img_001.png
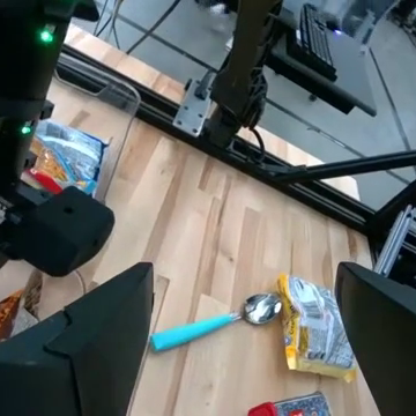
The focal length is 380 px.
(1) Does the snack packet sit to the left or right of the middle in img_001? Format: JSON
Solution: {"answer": "right"}
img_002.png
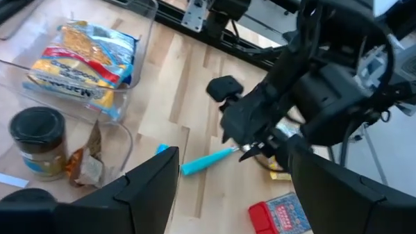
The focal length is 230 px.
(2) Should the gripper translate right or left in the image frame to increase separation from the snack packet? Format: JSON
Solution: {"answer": "right"}
